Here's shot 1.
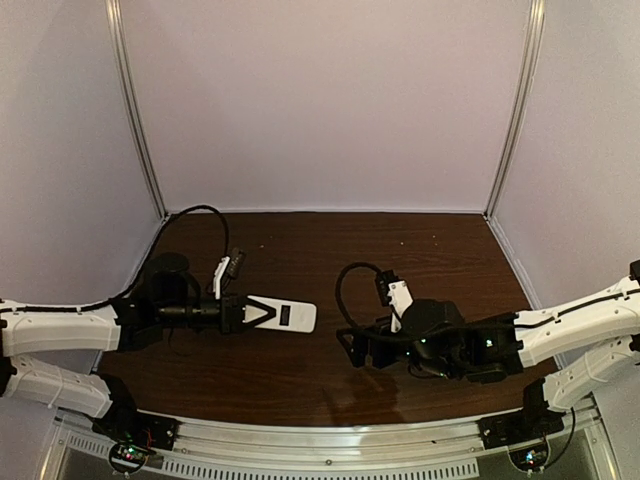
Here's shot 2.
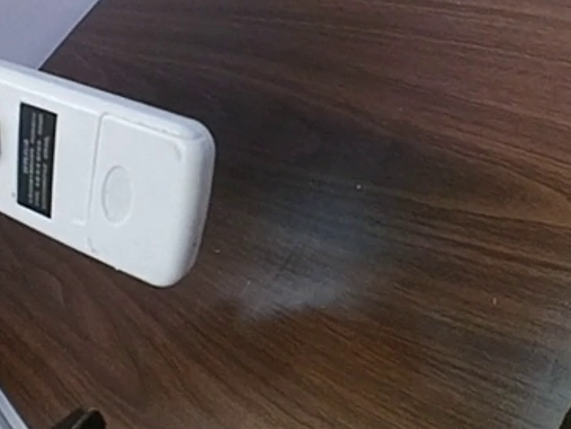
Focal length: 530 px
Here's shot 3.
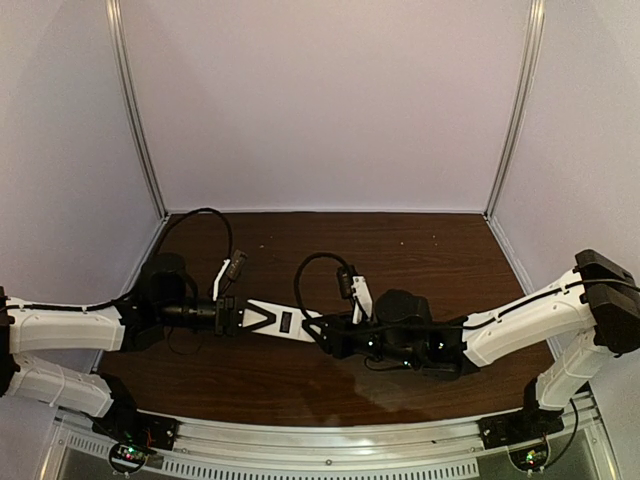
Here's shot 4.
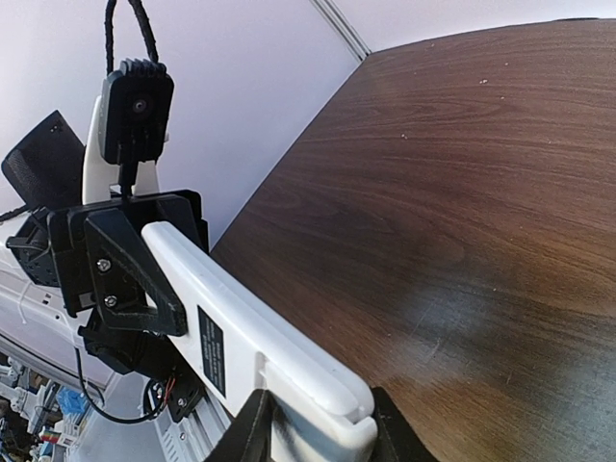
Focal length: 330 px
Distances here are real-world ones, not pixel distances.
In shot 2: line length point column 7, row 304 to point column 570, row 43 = 46 cm.
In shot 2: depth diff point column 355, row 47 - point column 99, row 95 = 21 cm.
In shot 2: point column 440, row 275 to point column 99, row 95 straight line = 18 cm.
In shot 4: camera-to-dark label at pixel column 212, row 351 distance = 11 cm.
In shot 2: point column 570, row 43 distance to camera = 29 cm.
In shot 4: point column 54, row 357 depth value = 50 cm.
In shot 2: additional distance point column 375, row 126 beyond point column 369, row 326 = 6 cm.
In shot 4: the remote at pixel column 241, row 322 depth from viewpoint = 9 cm.
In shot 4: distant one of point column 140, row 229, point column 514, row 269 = Point column 514, row 269.
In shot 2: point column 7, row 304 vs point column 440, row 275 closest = Point column 440, row 275.
